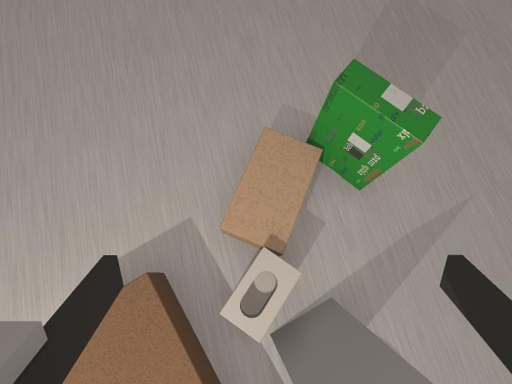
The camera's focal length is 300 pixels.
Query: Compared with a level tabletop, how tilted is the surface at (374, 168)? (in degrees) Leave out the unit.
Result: 90
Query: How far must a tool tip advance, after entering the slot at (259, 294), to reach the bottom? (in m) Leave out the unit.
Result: 0.022
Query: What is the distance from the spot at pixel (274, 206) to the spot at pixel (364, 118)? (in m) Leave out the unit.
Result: 0.120
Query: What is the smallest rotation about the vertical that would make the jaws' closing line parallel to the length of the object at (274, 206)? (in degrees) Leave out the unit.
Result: 67
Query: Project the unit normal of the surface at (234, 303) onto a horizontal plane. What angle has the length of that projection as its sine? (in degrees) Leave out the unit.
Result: 0
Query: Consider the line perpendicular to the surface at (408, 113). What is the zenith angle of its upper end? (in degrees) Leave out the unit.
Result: 0
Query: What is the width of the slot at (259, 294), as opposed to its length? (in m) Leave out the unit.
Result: 0.022
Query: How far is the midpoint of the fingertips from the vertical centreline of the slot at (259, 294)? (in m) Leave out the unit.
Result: 0.019
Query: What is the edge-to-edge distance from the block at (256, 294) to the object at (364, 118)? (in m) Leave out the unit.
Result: 0.126
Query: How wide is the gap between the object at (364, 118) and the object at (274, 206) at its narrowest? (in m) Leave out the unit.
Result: 0.005
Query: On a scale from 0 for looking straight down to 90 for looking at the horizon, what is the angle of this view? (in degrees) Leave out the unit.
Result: 16
